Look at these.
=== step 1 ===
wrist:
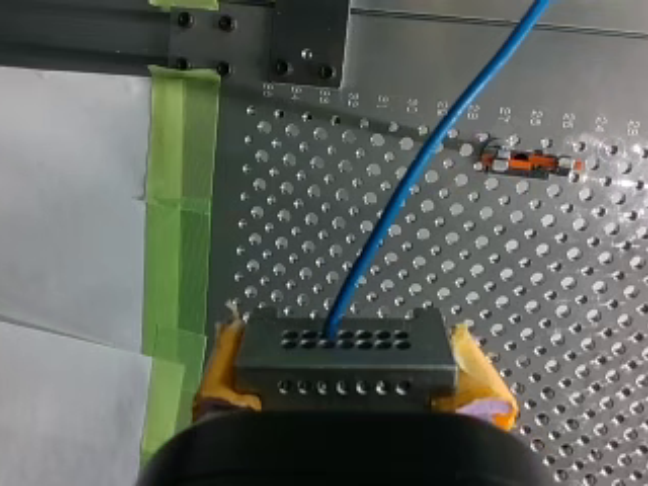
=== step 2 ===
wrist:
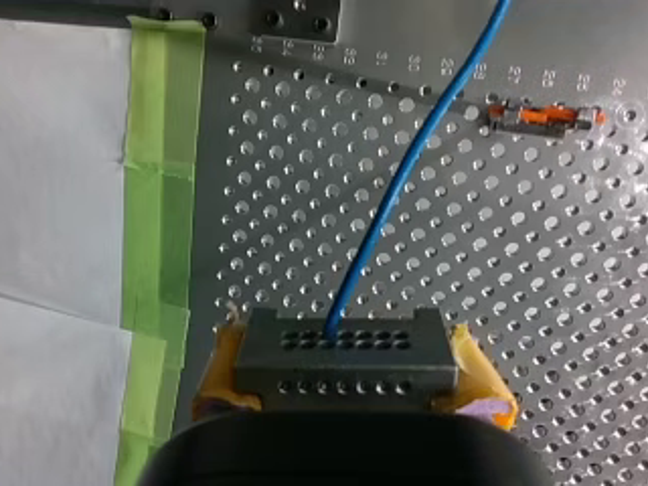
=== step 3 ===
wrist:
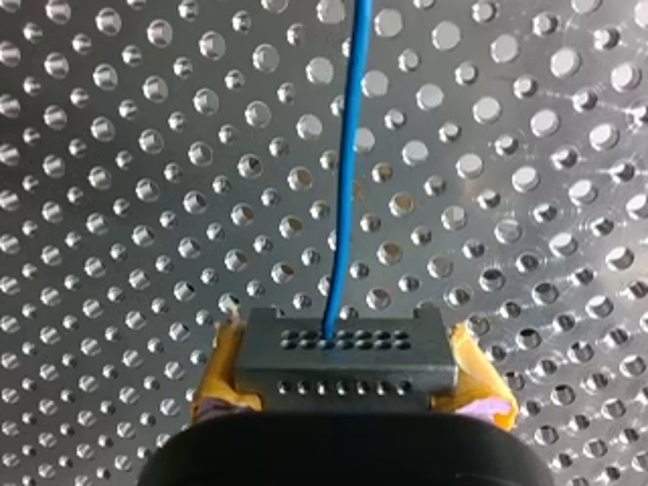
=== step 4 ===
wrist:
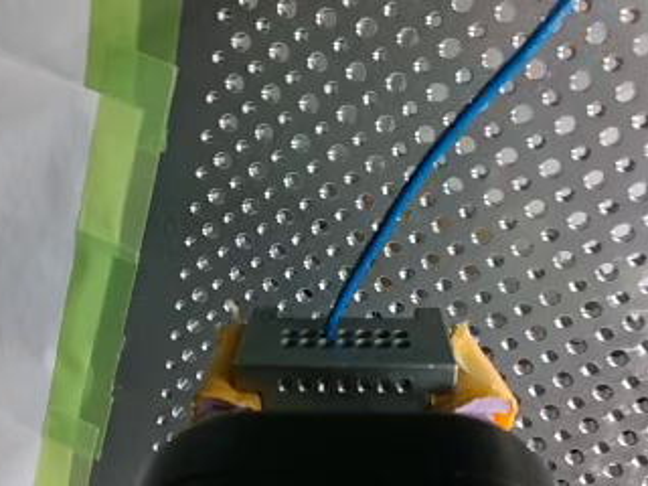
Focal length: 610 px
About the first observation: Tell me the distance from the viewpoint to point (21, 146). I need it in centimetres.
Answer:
47.0 cm.
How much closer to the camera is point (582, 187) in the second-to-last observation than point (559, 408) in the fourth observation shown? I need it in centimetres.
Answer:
9.8 cm.
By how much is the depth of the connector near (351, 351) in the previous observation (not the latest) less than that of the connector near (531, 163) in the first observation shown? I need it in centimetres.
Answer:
12.8 cm.
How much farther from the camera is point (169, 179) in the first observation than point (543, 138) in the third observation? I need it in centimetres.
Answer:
23.7 cm.
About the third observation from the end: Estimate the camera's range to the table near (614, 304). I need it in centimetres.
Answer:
38.1 cm.
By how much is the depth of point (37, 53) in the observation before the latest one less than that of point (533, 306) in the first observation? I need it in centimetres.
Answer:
18.0 cm.
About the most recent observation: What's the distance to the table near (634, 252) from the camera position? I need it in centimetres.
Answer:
28.3 cm.
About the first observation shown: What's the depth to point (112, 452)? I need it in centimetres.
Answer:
50.1 cm.
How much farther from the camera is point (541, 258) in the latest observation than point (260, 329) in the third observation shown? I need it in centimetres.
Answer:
16.4 cm.
